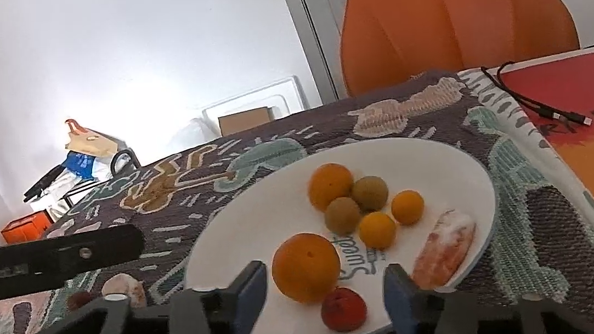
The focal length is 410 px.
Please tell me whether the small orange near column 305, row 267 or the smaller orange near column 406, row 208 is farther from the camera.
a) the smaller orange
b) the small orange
a
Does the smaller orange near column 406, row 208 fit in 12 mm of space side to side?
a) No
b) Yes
a
